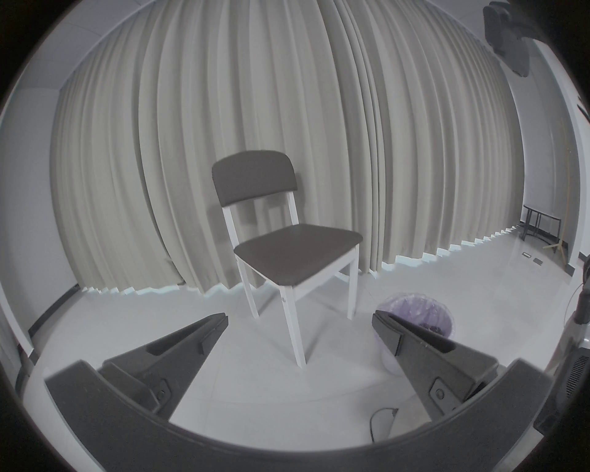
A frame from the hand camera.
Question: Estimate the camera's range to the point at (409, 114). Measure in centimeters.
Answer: about 72.6 centimeters

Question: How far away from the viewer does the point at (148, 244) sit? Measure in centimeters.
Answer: about 92.9 centimeters

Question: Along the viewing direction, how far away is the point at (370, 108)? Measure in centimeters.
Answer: about 67.4 centimeters

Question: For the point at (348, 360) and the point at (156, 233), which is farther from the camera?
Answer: the point at (156, 233)

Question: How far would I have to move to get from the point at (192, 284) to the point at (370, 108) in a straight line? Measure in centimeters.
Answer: about 161.1 centimeters

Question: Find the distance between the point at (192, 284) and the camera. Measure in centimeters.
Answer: about 102.3 centimeters

